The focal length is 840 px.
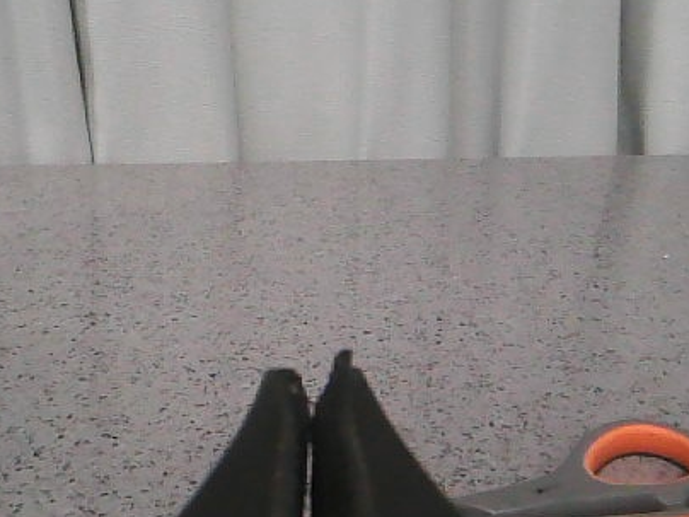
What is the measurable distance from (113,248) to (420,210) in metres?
0.187

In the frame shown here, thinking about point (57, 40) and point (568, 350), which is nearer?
point (568, 350)

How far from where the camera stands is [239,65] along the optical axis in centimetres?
60.5

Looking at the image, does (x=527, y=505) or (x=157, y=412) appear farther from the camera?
(x=157, y=412)

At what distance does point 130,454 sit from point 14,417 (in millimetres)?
51

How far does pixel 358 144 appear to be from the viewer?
613 millimetres

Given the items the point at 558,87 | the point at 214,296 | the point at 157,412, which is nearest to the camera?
the point at 157,412

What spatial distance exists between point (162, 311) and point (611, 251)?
0.804 ft

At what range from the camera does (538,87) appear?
613mm

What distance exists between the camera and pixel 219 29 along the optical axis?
0.572 metres

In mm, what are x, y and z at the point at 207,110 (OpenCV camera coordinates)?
(-97, -105, 585)

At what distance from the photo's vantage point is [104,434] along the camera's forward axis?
297 mm

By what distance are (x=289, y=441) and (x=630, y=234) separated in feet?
1.424

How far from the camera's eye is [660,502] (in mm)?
263

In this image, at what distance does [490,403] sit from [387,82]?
1.054 feet

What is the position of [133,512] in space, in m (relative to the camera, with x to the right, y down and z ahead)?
(-0.064, 0.077, 0.262)

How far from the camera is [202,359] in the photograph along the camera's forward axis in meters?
0.347

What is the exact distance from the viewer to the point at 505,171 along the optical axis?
599mm

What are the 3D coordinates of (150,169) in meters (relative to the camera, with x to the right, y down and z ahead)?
(-0.136, -0.062, 0.581)

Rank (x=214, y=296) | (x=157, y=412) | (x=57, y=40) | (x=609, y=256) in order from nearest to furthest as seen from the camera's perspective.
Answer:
(x=157, y=412), (x=214, y=296), (x=609, y=256), (x=57, y=40)

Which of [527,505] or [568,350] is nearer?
[527,505]

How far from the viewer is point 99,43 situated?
0.552 meters

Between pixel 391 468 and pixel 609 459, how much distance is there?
0.226m
